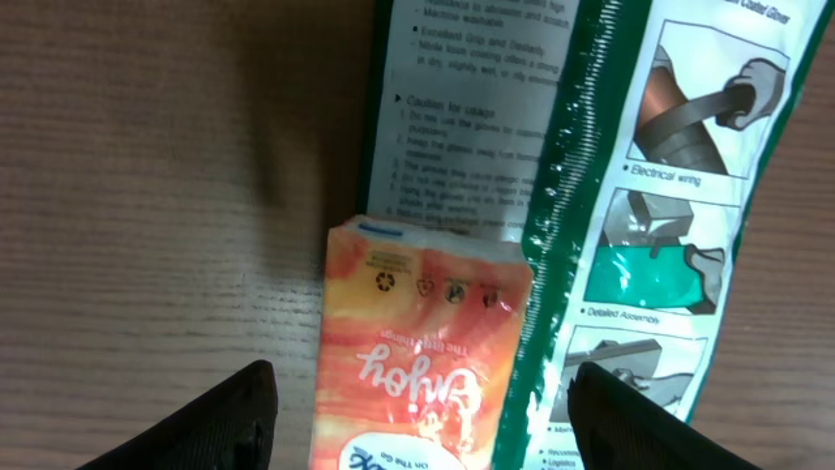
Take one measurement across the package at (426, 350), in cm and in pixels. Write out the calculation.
True size ≈ 5.0 cm
Opposite edges: (321, 342), (513, 357)
Size in the image = √((513 - 321)² + (357 - 342)²) = 193 px
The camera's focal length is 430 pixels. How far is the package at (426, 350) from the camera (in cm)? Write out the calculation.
Depth = focal length × true size / size in the image = 430 × 5.0 / 193 = 11.1 cm
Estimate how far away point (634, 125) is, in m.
0.124
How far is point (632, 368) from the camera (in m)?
0.150
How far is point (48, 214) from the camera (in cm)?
12.7
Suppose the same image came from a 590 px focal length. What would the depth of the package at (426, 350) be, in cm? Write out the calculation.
Depth = focal length × true size / size in the image = 590 × 5.0 / 193 = 15.3 cm
